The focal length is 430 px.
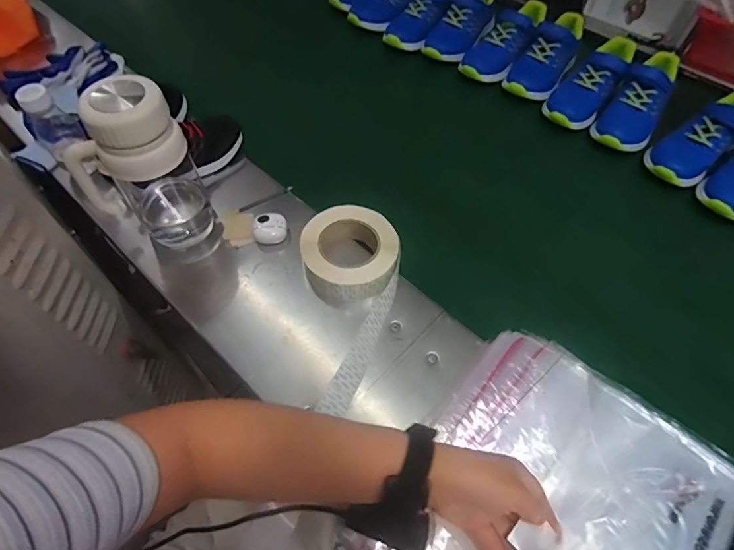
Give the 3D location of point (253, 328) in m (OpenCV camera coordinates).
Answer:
(-0.146, 0.069, 0.545)

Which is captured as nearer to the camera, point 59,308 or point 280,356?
point 280,356

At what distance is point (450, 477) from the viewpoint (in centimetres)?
33.4

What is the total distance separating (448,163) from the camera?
3.150ft

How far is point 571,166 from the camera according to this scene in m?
0.835

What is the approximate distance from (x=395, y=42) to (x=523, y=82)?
0.904 feet

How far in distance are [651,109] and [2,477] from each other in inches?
37.41

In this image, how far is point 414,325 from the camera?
1.821ft

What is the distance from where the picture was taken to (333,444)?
33.0cm

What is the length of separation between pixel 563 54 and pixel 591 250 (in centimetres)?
37.9

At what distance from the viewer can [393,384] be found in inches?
20.26

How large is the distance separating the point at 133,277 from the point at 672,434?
114.6 centimetres

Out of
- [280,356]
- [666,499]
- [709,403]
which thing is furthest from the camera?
[709,403]

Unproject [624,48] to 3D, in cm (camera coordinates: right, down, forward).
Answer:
(48.6, -42.9, 82.7)

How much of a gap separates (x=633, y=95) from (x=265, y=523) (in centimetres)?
85.4

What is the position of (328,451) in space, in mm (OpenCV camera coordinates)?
(-30, 135, 327)

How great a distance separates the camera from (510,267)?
0.916 m

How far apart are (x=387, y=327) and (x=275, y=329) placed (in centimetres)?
14.2

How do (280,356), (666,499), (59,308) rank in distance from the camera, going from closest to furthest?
(666,499)
(280,356)
(59,308)

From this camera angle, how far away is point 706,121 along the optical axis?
0.719 metres

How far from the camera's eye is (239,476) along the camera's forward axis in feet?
1.036

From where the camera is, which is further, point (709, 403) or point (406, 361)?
point (709, 403)

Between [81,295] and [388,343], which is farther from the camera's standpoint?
[81,295]
